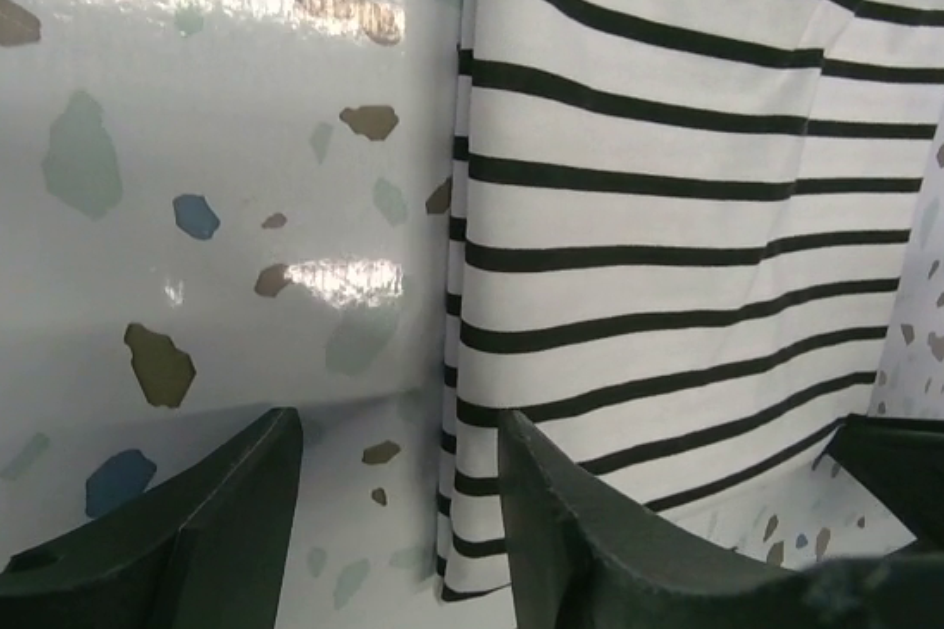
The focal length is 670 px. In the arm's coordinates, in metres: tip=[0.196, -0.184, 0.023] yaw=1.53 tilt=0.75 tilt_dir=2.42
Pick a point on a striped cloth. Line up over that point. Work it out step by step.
Striped cloth: pixel (703, 74)
Going straight down, the gripper lands at: (365, 398)
Error right in the picture ~ 0.090 m
Error up in the picture ~ 0.076 m
Picture right, in the arm's axes = (cos(yaw), sin(yaw)) = (cos(1.53), sin(1.53)) = (0.041, 0.999)
Picture up, in the arm's axes = (-sin(yaw), cos(yaw)) = (-0.999, 0.041)
Move = error right * picture right + error up * picture up = 0.090 * (0.041, 0.999) + 0.076 * (-0.999, 0.041) = (-0.072, 0.093) m
New position = tip + move = (0.196, -0.184) + (-0.072, 0.093) = (0.124, -0.091) m
Length of the move = sqrt((-0.072)**2 + 0.093**2) = 0.118 m
Already lined up (within 0.02 m)? 0.118 >= 0.02, so no
